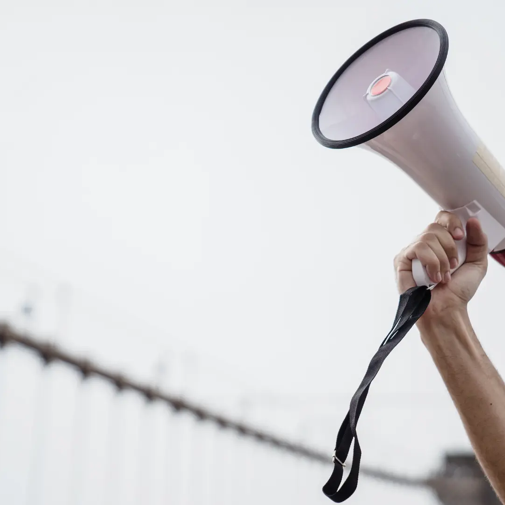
**Question:** Has the black rim of megaphone got more than 70 centimeters of space between it and the camera?
**Answer:** yep

**Question:** what depth is the white megaphone horn at
**Answer:** 157 centimeters

**Question:** Give me the range from the camera to the strap loop.
**Answer:** 144 centimeters

**Question:** Tell me if the spot at 490,212 is nearer to the camera than 95 centimeters.
**Answer:** nope

**Question:** The spot at 497,405 — depth?
**Answer:** 153 centimeters

